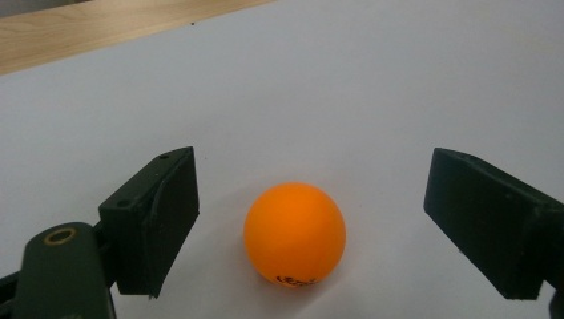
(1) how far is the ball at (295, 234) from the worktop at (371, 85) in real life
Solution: 0.142 metres
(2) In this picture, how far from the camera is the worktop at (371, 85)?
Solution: 0.204 metres
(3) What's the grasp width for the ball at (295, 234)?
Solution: 0.038 metres
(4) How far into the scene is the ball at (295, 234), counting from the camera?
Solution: 0.102 metres
